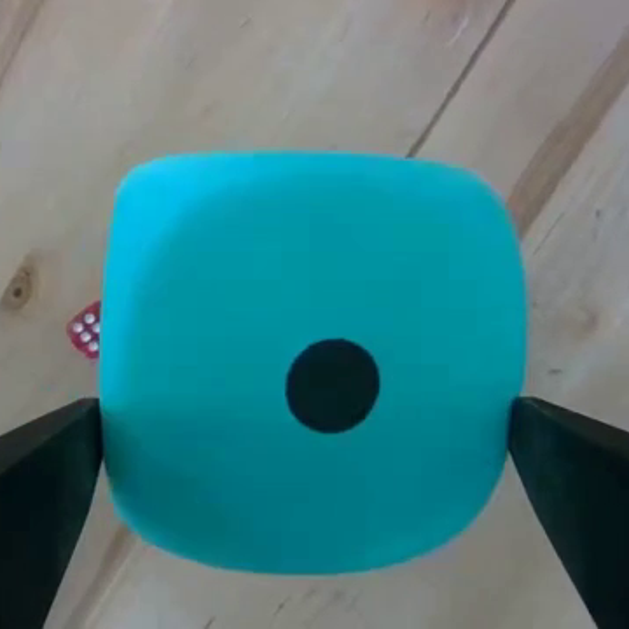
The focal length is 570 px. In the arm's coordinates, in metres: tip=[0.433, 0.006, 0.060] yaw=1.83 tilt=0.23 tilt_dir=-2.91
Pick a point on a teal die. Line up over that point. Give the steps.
Teal die: at (313, 360)
Spot straight below the gripper: (310, 418)
Offset right in the picture: about -0.001 m
Offset up in the picture: about 0.013 m
Picture right, in the arm's axes = (cos(yaw), sin(yaw)) = (cos(1.83), sin(1.83)) = (-0.256, 0.967)
Picture up, in the arm's axes = (-sin(yaw), cos(yaw)) = (-0.967, -0.256)
Move = offset right * picture right + offset up * picture up = -0.001 * (-0.256, 0.967) + 0.013 * (-0.967, -0.256) = (-0.012, -0.004) m
Target = tip + move = (0.433, 0.006) + (-0.012, -0.004) = (0.421, 0.002) m
Distance to move = sqrt((-0.012)^2 + (-0.004)^2) = 0.013 m
Lined up before the move (within 0.02 m)? 0.013 < 0.02, so yes
